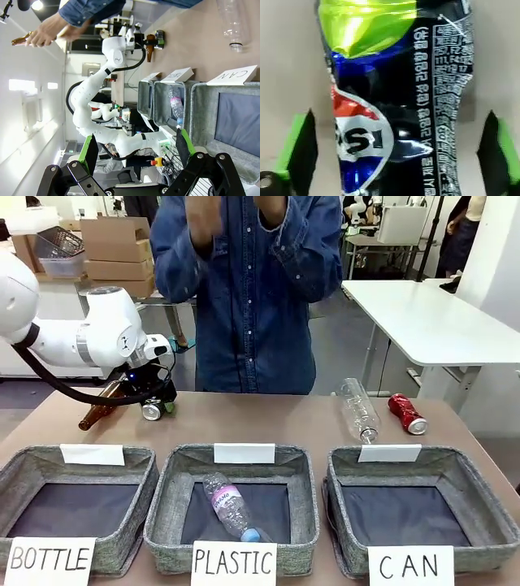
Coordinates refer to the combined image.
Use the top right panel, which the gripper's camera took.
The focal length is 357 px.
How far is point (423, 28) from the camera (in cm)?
10.3
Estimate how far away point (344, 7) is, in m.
0.103
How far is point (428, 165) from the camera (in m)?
0.111
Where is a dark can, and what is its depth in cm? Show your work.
Location: (396, 98)
Endpoints: (335, 117), (458, 108)
Size in the image = sqrt((458 - 335)**2 + (117 - 108)**2) = 123 px
True size ~ 4.0 cm
Distance from the camera = focal length * true size / size in the image = 357 * 4.0 / 123 = 11.6 cm
